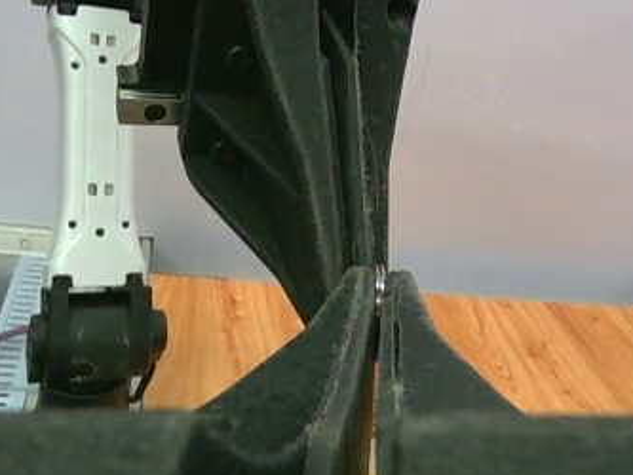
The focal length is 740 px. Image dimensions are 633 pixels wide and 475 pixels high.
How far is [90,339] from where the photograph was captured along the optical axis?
20.57 inches

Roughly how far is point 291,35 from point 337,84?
0.053 ft

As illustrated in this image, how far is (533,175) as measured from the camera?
92.2cm

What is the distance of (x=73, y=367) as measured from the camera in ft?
1.717

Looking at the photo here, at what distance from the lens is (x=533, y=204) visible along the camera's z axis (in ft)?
3.096

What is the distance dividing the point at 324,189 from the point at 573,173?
836mm

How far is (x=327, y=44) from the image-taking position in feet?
0.581

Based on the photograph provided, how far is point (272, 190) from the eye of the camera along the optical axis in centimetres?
19.1

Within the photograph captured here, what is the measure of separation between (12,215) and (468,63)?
533mm

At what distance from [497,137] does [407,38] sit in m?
0.738

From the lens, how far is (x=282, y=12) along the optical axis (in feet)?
0.547

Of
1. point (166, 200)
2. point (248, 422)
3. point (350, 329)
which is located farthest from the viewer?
point (166, 200)

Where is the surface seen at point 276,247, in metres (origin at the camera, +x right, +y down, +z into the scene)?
(-0.010, 0.002, 0.193)

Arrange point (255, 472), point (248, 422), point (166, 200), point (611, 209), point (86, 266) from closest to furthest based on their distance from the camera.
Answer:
point (255, 472)
point (248, 422)
point (86, 266)
point (166, 200)
point (611, 209)

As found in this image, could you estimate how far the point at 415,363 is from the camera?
9.5cm

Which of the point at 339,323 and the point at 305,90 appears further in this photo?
the point at 305,90

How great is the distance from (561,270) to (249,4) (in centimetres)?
91.9

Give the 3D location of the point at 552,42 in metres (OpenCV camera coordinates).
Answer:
(0.278, -0.230, 0.835)

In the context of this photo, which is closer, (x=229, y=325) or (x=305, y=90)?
(x=305, y=90)

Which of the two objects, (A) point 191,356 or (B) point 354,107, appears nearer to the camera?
(B) point 354,107

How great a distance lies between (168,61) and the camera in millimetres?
207

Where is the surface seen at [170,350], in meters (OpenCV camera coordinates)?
(-0.136, 0.106, 0.733)

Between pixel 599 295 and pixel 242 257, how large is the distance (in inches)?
20.42
